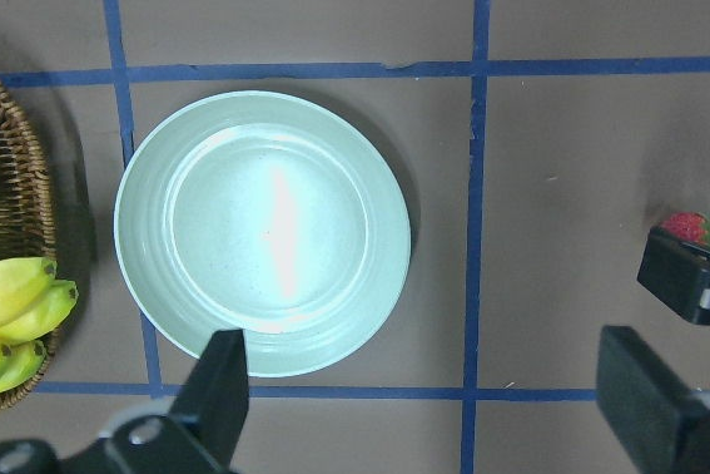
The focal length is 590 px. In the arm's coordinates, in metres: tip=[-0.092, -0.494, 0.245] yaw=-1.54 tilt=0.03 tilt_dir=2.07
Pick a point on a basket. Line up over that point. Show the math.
Basket: at (14, 226)
Where the gripper would land: (415, 175)
Offset right in the picture ≈ -0.284 m
Offset up in the picture ≈ -0.031 m
Picture right, in the arm's axes = (cos(yaw), sin(yaw)) = (cos(-1.54), sin(-1.54)) = (0.031, -1.000)
Picture up, in the arm's axes = (-sin(yaw), cos(yaw)) = (1.000, 0.031)
Move = offset right × picture right + offset up × picture up = -0.284 × (0.031, -1.000) + (-0.031) × (1.000, 0.031) = (-0.040, 0.283) m
Goal = tip + move = (-0.092, -0.494) + (-0.040, 0.283) = (-0.132, -0.211) m
Length of the move = √((-0.040)² + 0.283²) = 0.286 m
Lined up to begin with (within 0.02 m)? 0.286 ≥ 0.02, so no
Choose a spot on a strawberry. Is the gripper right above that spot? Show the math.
Strawberry: at (688, 226)
Where the gripper would land: (415, 175)
Offset right in the picture ≈ 0.175 m
Offset up in the picture ≈ -0.031 m
Picture right, in the arm's axes = (cos(yaw), sin(yaw)) = (cos(-1.54), sin(-1.54)) = (0.031, -1.000)
Picture up, in the arm's axes = (-sin(yaw), cos(yaw)) = (1.000, 0.031)
Move = offset right × picture right + offset up × picture up = 0.175 × (0.031, -1.000) + (-0.031) × (1.000, 0.031) = (-0.026, -0.176) m
Goal = tip + move = (-0.092, -0.494) + (-0.026, -0.176) = (-0.118, -0.670) m
Length of the move = √((-0.026)² + (-0.176)²) = 0.178 m
Lined up (within 0.02 m)? 0.178 ≥ 0.02, so no
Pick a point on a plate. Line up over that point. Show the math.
Plate: at (262, 216)
Where the gripper would land: (415, 175)
Offset right in the picture ≈ -0.106 m
Offset up in the picture ≈ -0.026 m
Picture right, in the arm's axes = (cos(yaw), sin(yaw)) = (cos(-1.54), sin(-1.54)) = (0.031, -1.000)
Picture up, in the arm's axes = (-sin(yaw), cos(yaw)) = (1.000, 0.031)
Move = offset right × picture right + offset up × picture up = -0.106 × (0.031, -1.000) + (-0.026) × (1.000, 0.031) = (-0.029, 0.105) m
Goal = tip + move = (-0.092, -0.494) + (-0.029, 0.105) = (-0.121, -0.389) m
Length of the move = √((-0.029)² + 0.105²) = 0.109 m
Lined up to begin with (within 0.02 m)? 0.109 ≥ 0.02, so no
